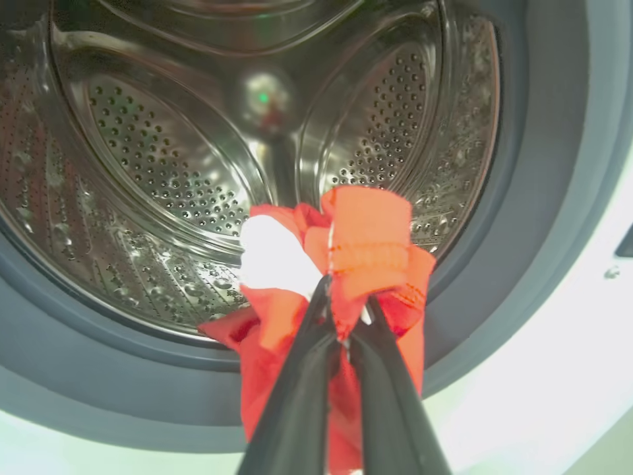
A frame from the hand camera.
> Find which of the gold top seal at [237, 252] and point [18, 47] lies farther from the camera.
No gold top seal in view
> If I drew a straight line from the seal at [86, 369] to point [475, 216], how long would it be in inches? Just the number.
10.3
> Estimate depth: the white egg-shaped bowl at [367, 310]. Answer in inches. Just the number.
Not in view
